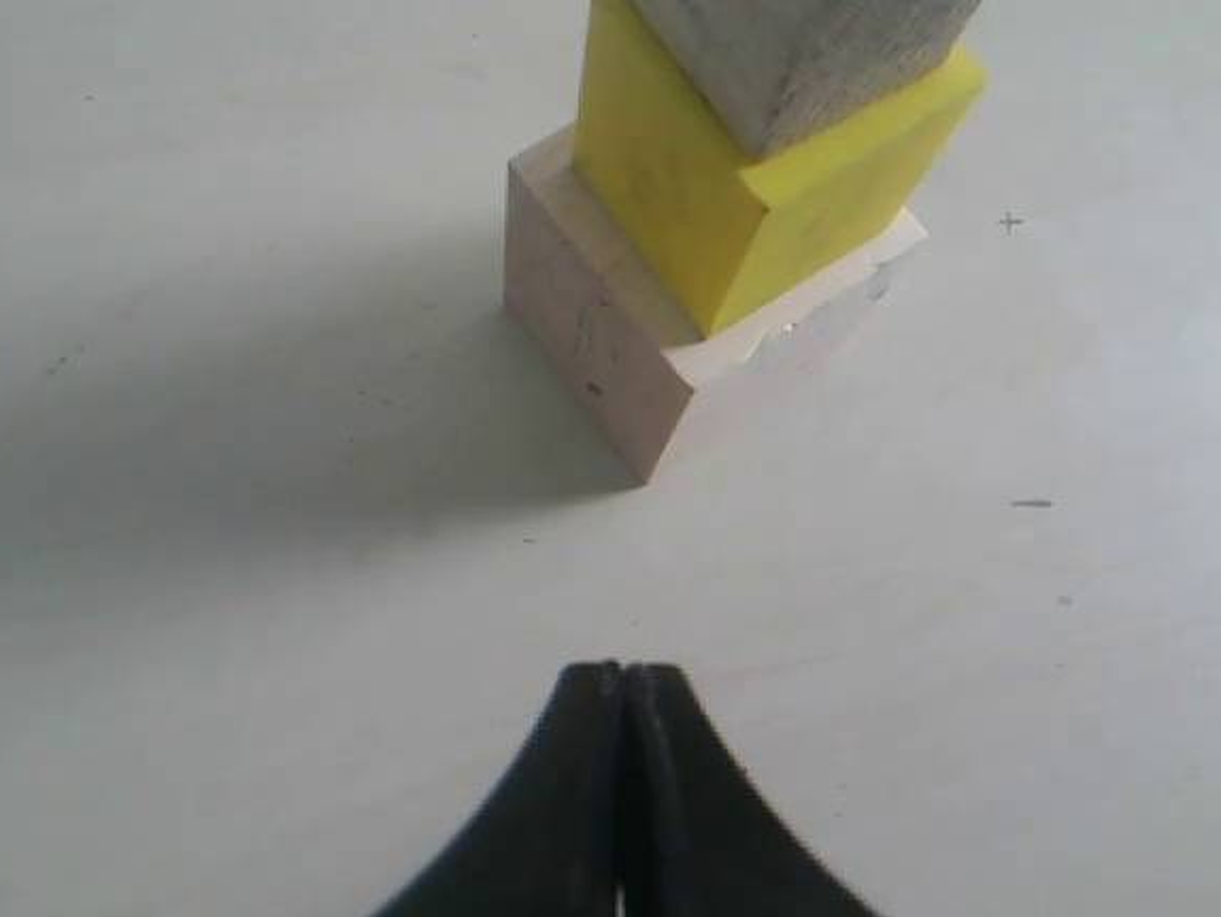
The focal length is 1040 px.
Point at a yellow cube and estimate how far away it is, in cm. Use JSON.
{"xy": [726, 224], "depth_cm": 21.7}
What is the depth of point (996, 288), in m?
0.37
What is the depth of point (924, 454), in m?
0.34
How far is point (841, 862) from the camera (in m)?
0.30
